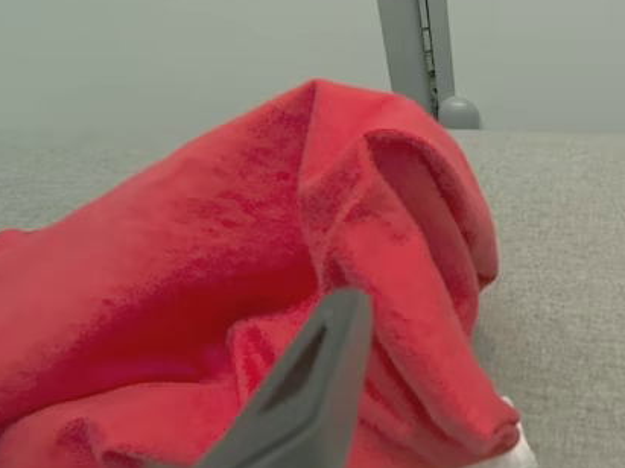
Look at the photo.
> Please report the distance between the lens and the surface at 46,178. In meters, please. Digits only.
0.441
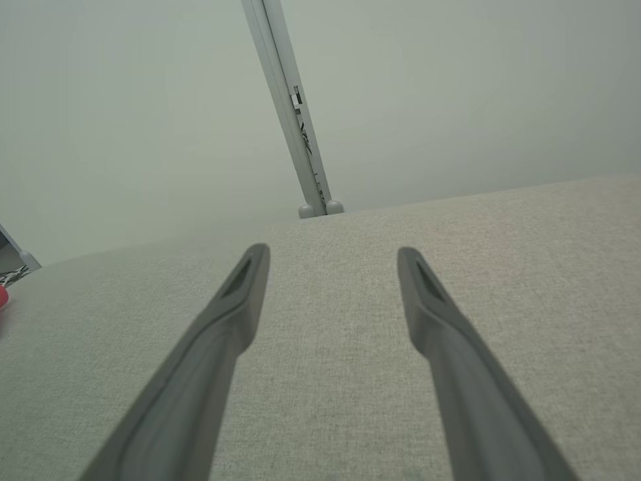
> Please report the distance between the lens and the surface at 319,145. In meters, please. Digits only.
0.700
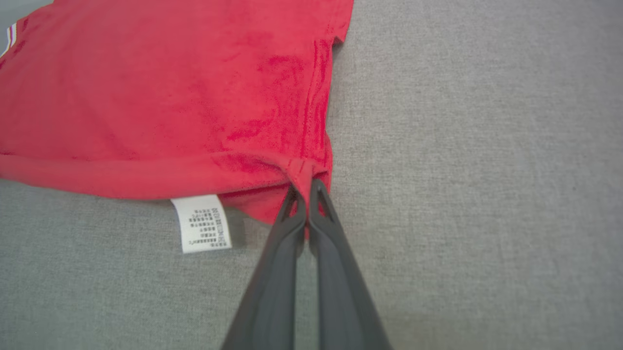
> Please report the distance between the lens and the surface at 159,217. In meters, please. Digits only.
0.155
